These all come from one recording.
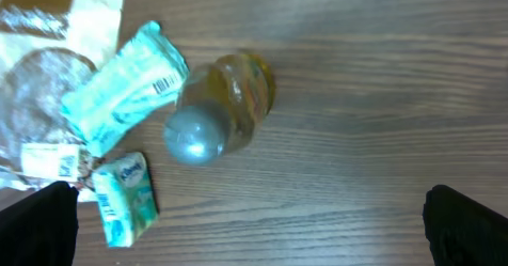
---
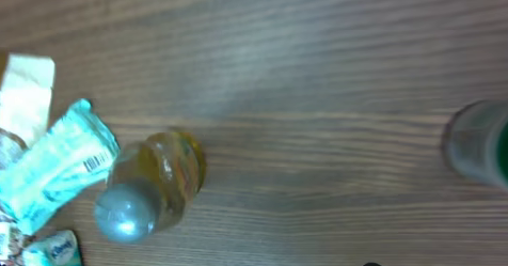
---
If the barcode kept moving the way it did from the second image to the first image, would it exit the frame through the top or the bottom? the top
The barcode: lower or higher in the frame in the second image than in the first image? lower
